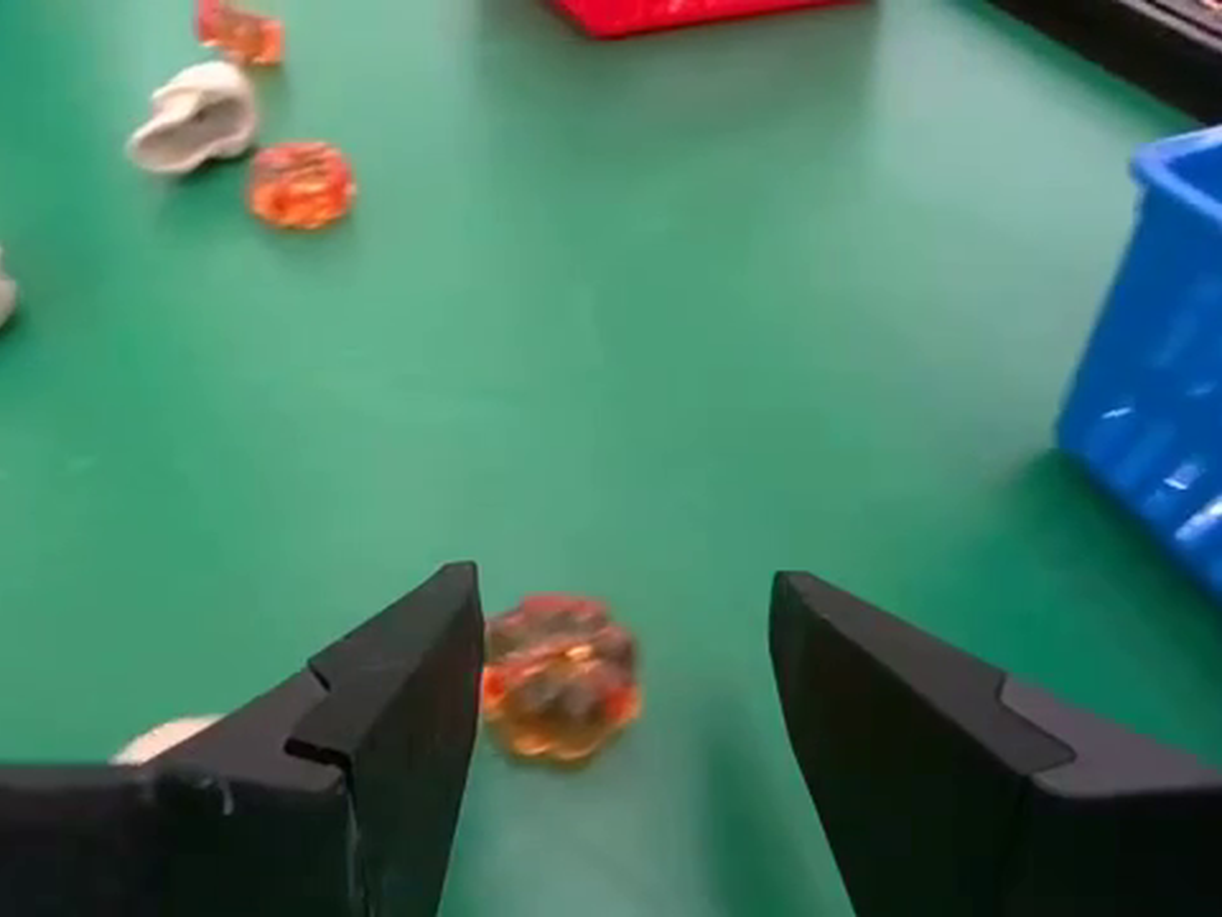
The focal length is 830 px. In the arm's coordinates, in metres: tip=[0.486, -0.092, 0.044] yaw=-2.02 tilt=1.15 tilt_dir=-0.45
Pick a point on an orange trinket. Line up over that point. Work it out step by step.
Orange trinket: pixel (558, 676)
Going straight down, the gripper lands at: (626, 654)
Offset right in the image ≈ -0.010 m
Offset up in the image ≈ -0.005 m
Image right, in the arm's axes = (cos(yaw), sin(yaw)) = (cos(-2.02), sin(-2.02)) = (-0.434, -0.901)
Image up, in the arm's axes = (-sin(yaw), cos(yaw)) = (0.901, -0.434)
Move = offset right * image right + offset up * image up = -0.010 * (-0.434, -0.901) + (-0.005) * (0.901, -0.434) = (0.000, 0.011) m
Target = tip + move = (0.486, -0.092) + (0.000, 0.011) = (0.486, -0.081) m
Length of the move = sqrt(0.000^2 + 0.011^2) = 0.011 m
Already lined up (within 0.02 m)? 0.011 < 0.02, so yes
